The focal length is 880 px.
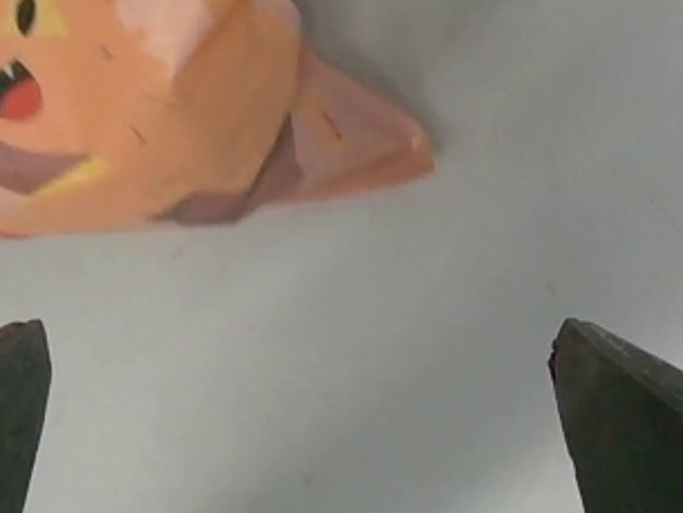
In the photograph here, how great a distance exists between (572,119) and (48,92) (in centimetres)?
20.6

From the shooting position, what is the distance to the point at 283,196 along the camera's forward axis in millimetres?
343

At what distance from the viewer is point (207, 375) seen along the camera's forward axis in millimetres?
379

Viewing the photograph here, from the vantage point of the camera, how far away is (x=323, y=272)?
1.225ft

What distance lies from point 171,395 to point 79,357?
4.6 centimetres

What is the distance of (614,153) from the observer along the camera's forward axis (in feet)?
1.174

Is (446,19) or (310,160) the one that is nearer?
(310,160)

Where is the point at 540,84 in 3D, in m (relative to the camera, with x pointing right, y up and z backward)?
(0.082, 0.071, -0.364)

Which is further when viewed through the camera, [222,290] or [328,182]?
[222,290]

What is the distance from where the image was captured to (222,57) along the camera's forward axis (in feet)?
0.916

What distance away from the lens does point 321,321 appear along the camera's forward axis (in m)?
0.372

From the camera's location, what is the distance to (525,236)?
361 mm

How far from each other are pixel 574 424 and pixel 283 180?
207 mm

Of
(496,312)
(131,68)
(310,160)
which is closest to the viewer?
(131,68)

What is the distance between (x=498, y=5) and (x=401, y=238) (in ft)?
0.348

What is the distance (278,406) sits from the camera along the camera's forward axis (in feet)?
1.223

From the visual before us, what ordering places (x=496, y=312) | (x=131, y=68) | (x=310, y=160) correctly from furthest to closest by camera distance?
(x=496, y=312) → (x=310, y=160) → (x=131, y=68)

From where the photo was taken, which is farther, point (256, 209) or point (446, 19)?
point (446, 19)

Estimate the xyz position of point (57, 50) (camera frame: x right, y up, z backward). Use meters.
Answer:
(-0.092, 0.067, -0.277)

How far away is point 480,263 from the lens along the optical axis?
0.363 metres

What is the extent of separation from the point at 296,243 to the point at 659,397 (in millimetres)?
274

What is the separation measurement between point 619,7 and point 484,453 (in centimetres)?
19.0

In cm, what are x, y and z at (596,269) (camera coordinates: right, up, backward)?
(10.2, -0.5, -35.6)
